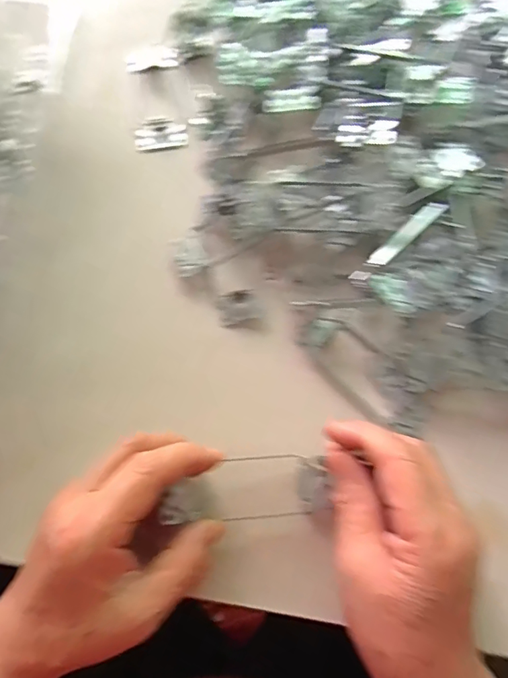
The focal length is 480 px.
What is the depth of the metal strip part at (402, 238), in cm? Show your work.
Opposite edges: (372, 266), (441, 203)
Actual size ~ 6.4 cm
Size in the image = sqrt((441 - 372)**2 + (266 - 203)**2) = 93 px
Distance = focal length * actual size / size in the image = 480 * 6.4 / 93 = 33.0 cm
